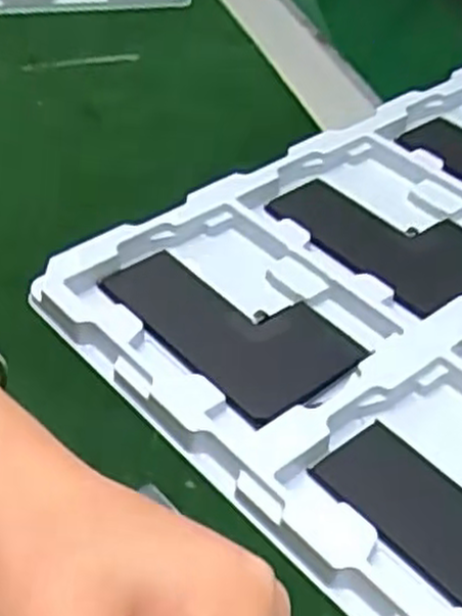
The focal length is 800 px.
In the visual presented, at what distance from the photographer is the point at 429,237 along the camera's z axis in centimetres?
40.5

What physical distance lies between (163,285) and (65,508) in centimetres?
19.5

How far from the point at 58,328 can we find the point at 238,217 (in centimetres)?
11.3

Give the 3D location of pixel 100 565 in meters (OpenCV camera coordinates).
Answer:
(-0.028, 0.056, 0.167)

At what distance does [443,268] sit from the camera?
0.38 metres

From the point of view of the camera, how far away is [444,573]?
263 mm

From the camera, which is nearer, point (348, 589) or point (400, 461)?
point (348, 589)

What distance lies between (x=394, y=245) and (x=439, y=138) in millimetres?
109

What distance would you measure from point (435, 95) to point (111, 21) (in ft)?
0.86

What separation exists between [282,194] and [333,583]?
8.91 inches

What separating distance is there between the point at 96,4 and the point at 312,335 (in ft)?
1.21

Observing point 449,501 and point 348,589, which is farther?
point 449,501

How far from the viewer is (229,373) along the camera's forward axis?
32.4 centimetres

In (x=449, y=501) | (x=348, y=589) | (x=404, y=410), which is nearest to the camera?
(x=348, y=589)

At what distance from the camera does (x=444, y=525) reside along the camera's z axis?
0.28 m

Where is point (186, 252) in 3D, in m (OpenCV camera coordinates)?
(-0.021, -0.025, 0.387)

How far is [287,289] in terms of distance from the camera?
1.202 feet

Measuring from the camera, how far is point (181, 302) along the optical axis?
361 millimetres

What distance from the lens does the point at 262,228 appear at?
0.40 meters

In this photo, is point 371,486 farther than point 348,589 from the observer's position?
Yes

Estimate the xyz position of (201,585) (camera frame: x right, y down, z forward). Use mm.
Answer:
(-6, 60, 165)

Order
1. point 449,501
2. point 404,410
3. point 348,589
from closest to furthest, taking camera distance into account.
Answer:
point 348,589
point 449,501
point 404,410

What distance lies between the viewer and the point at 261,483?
0.920ft
